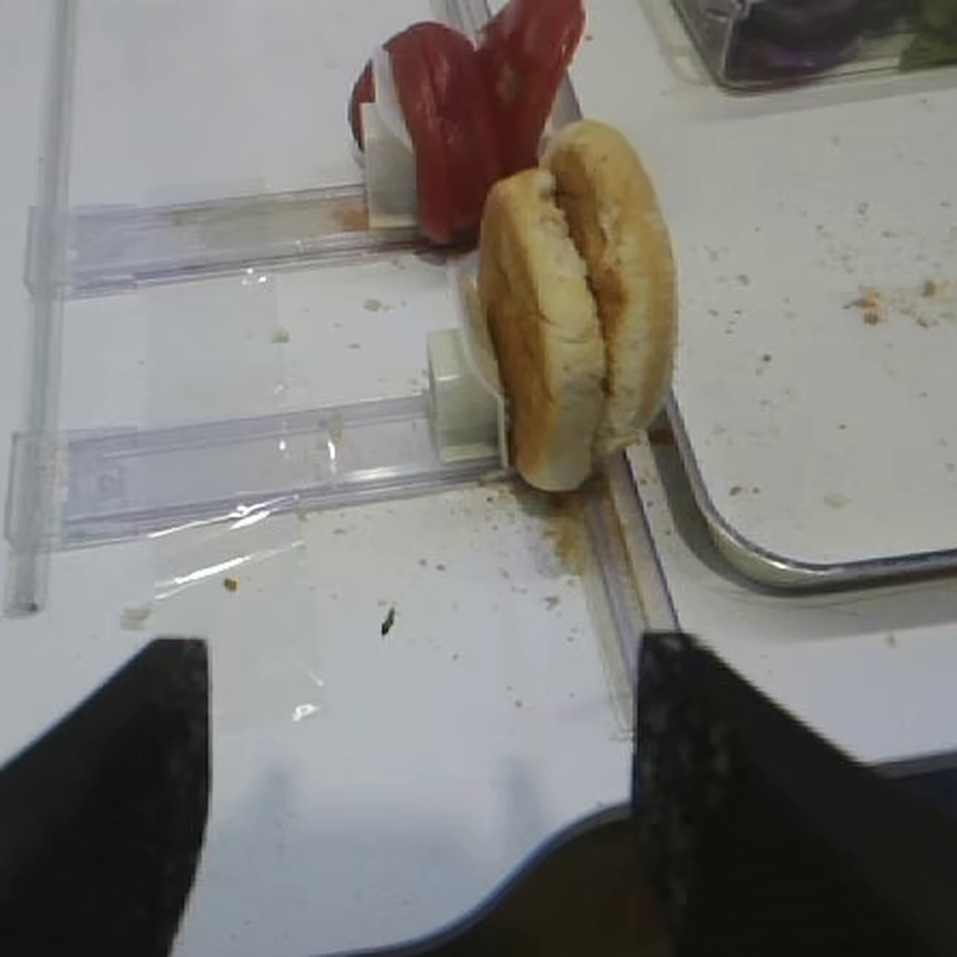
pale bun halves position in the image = [578, 299]
